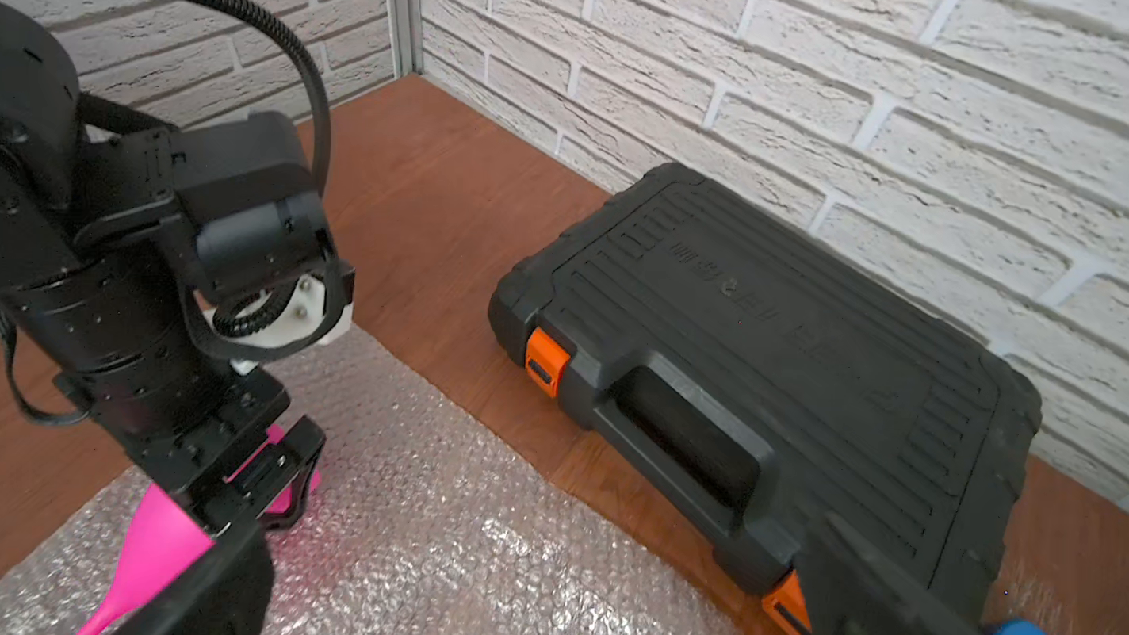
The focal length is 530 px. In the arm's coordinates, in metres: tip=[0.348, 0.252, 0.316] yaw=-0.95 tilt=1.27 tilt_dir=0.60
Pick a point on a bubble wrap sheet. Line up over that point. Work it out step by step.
Bubble wrap sheet: pixel (466, 604)
Spot straight below the gripper: below the picture
Offset right in the picture ≈ -0.028 m
Offset up in the picture ≈ 0.067 m
Picture right, in the arm's axes = (cos(yaw), sin(yaw)) = (cos(-0.95), sin(-0.95)) = (0.582, -0.813)
Picture up, in the arm's axes = (-sin(yaw), cos(yaw)) = (0.813, 0.582)
Move = offset right × picture right + offset up × picture up = -0.028 × (0.582, -0.813) + 0.067 × (0.813, 0.582) = (0.038, 0.062) m
Target = tip + move = (0.348, 0.252) + (0.038, 0.062) = (0.386, 0.314) m
Distance to move = √(0.038² + 0.062²) = 0.073 m
Lined up before moving (within 0.02 m)? 0.073 ≥ 0.02, so no
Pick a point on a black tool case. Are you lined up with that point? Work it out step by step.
Black tool case: pixel (763, 376)
Spot straight below the gripper: below the picture
Offset right in the picture ≈ 0.181 m
Offset up in the picture ≈ 0.193 m
Picture right, in the arm's axes = (cos(yaw), sin(yaw)) = (cos(-0.95), sin(-0.95)) = (0.582, -0.813)
Picture up, in the arm's axes = (-sin(yaw), cos(yaw)) = (0.813, 0.582)
Move = offset right × picture right + offset up × picture up = 0.181 × (0.582, -0.813) + 0.193 × (0.813, 0.582) = (0.262, -0.035) m
Target = tip + move = (0.348, 0.252) + (0.262, -0.035) = (0.610, 0.217) m
Distance to move = √(0.262² + (-0.035)²) = 0.264 m
Lined up (within 0.02 m)? 0.264 ≥ 0.02, so no
